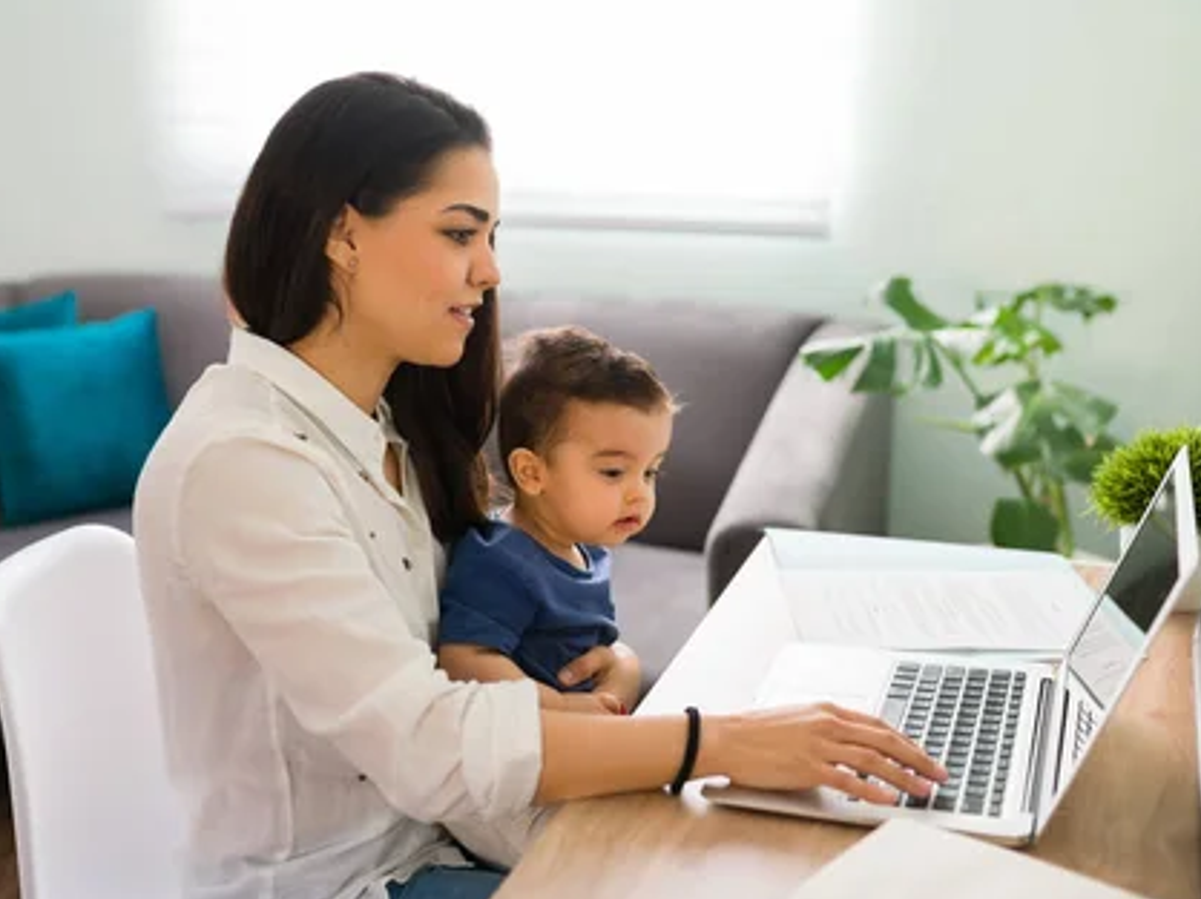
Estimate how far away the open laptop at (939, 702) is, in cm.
121.9
